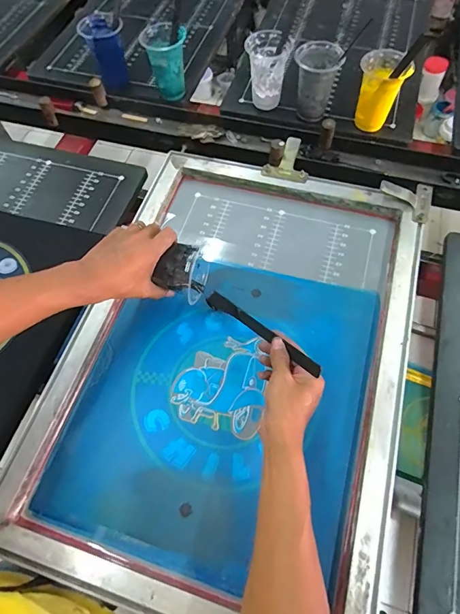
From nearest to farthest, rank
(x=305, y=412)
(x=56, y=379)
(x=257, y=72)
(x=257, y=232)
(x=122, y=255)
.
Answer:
(x=305, y=412) → (x=122, y=255) → (x=56, y=379) → (x=257, y=232) → (x=257, y=72)

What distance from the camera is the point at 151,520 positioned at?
48.1 centimetres

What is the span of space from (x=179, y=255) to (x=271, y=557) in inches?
13.96

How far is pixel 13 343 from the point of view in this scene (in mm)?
682

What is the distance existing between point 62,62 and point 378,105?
0.77 metres

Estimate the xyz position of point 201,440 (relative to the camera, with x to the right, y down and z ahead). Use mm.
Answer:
(-38, 180, 516)

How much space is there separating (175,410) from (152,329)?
0.13 meters

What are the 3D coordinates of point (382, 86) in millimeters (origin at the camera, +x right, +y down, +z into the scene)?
(277, -399, 692)

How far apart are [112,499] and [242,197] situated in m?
0.53

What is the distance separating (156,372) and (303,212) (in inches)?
14.87

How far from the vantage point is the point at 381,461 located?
0.47m

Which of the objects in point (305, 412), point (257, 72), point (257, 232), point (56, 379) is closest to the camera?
point (305, 412)

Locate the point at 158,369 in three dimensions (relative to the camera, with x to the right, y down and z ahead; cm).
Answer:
(-10.5, 9.3, 56.4)

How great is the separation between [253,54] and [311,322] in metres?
0.55

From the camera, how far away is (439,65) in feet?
6.33

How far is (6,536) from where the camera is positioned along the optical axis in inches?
17.97

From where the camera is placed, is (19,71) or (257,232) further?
(19,71)

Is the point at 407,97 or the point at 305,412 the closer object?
the point at 305,412

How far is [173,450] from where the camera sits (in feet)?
1.69

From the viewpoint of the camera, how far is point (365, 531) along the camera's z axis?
1.441 feet

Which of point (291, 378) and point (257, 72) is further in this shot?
point (257, 72)

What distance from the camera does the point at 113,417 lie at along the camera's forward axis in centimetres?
53.7

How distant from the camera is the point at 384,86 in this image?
0.69m
